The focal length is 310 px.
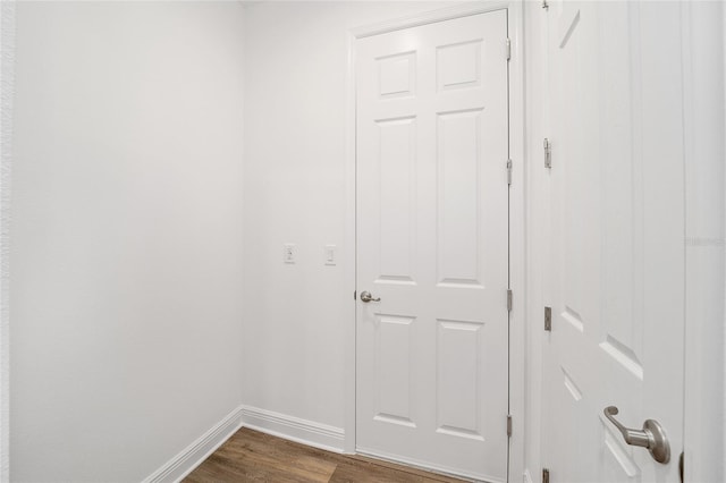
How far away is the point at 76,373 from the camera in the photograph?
119cm

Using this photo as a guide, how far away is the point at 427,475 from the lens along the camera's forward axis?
1613mm

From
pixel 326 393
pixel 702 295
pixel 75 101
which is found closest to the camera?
pixel 702 295

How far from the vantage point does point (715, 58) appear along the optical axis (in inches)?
17.5

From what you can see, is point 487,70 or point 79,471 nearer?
point 79,471

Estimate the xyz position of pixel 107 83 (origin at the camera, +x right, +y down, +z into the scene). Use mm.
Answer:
(-1068, -660, 1288)

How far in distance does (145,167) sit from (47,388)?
3.12ft

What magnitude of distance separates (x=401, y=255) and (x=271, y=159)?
106cm

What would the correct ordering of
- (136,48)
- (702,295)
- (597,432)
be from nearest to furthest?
1. (702,295)
2. (597,432)
3. (136,48)

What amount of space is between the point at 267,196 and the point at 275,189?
0.24 ft

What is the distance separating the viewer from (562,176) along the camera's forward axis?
1.07 meters

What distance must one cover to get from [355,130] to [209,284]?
125 cm

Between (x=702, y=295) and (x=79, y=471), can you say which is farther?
(x=79, y=471)

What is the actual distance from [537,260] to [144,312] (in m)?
1.83

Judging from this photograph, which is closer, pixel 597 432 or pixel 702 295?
pixel 702 295

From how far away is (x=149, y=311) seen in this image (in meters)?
1.48

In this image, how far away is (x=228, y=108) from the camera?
1.96m

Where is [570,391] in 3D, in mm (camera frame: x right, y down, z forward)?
(679, 493, 1013)

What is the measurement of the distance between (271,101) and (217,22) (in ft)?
1.72

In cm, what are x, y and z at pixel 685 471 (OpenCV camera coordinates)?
(51, 36, 48)

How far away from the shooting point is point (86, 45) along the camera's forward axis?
121 cm

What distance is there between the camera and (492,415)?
1562mm

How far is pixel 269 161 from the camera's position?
6.63ft
